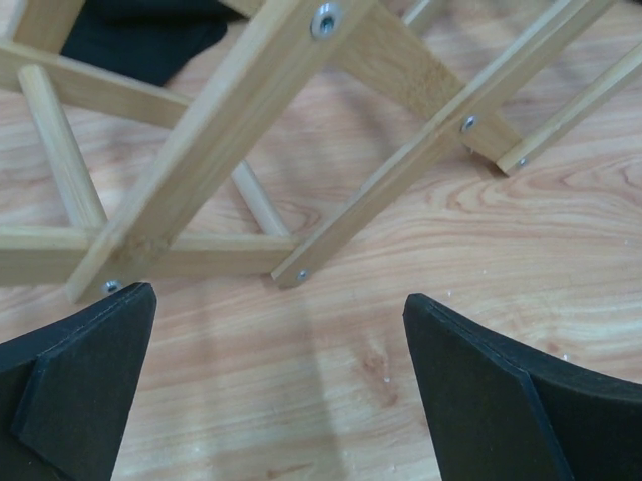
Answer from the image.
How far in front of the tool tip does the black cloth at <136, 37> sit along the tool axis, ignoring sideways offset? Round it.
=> 23 centimeters
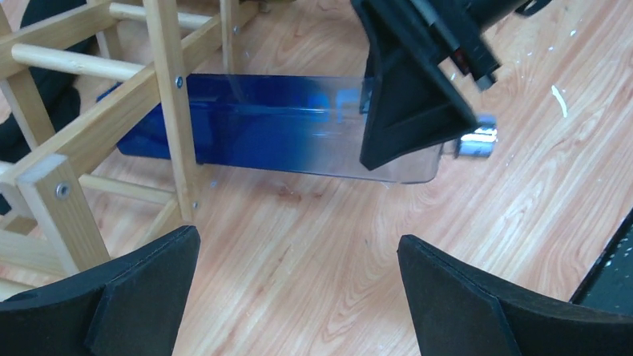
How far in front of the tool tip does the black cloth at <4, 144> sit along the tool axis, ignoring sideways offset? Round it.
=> 19 centimeters
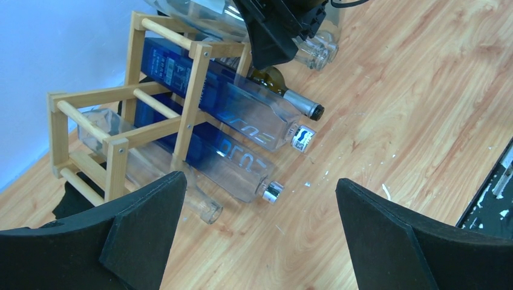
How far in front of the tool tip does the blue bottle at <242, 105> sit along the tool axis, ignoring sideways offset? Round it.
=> 19 centimeters
